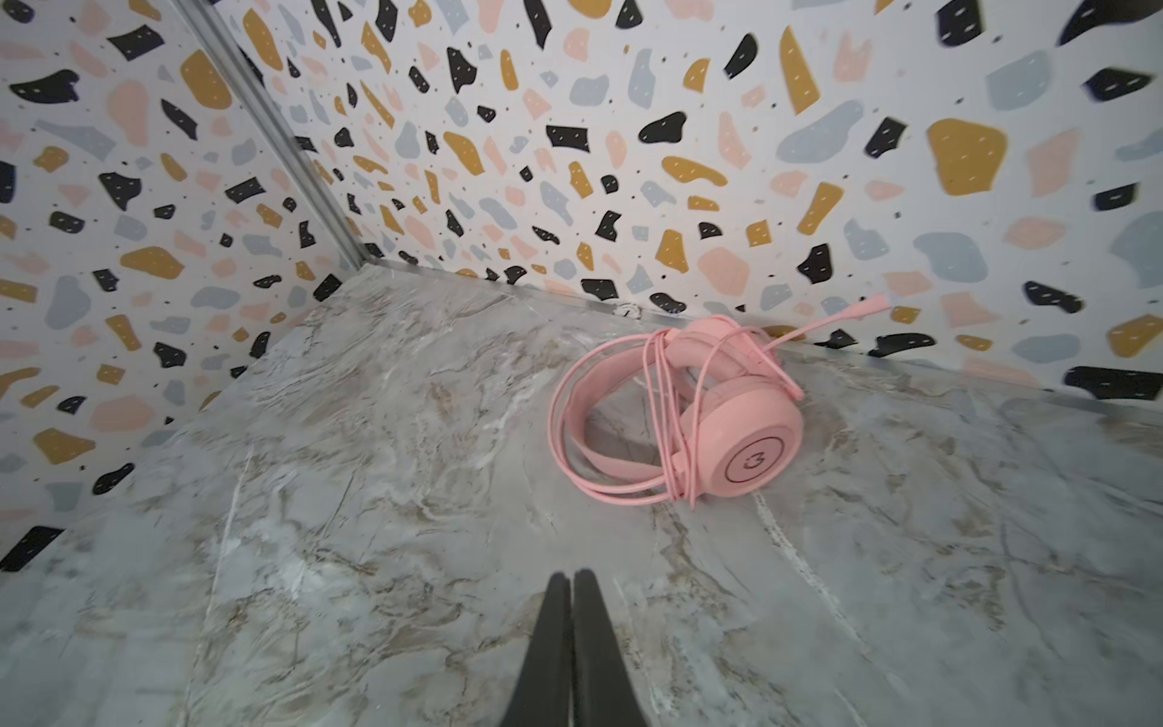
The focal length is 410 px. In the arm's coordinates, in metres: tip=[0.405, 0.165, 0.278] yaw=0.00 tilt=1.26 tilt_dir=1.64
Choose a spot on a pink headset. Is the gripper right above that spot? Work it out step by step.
Pink headset: at (728, 443)
Where the gripper would land: below the picture
Gap right in the picture: about 0.085 m
Gap up in the picture: about 0.140 m
Picture right, in the arm's axes = (cos(yaw), sin(yaw)) = (cos(0.00), sin(0.00)) = (1.000, 0.000)
Picture up, in the arm's axes = (-sin(yaw), cos(yaw)) = (0.000, 1.000)
Move = gap right * picture right + gap up * picture up = 0.085 * (1.000, 0.000) + 0.140 * (0.000, 1.000) = (0.085, 0.140) m
New position = tip + move = (0.405, 0.165) + (0.085, 0.140) = (0.490, 0.305) m
Distance to move = sqrt(0.085^2 + 0.140^2) = 0.164 m
Lined up (within 0.02 m)? 0.164 >= 0.02, so no
